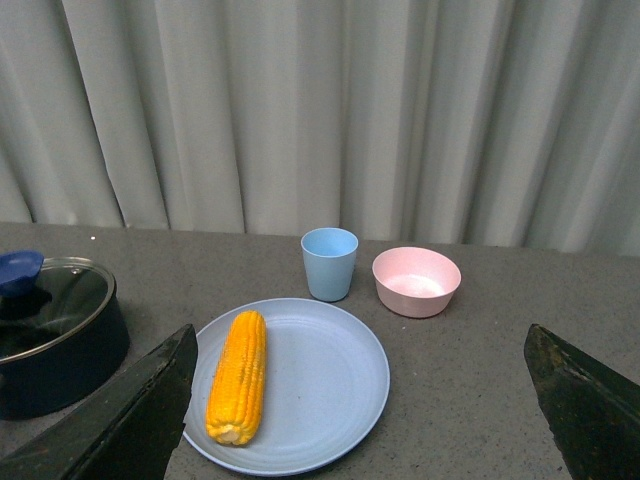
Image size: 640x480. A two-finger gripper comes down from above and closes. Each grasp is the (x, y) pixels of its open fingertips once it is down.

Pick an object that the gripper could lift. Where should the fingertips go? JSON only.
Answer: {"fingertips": [[297, 258], [361, 259]]}

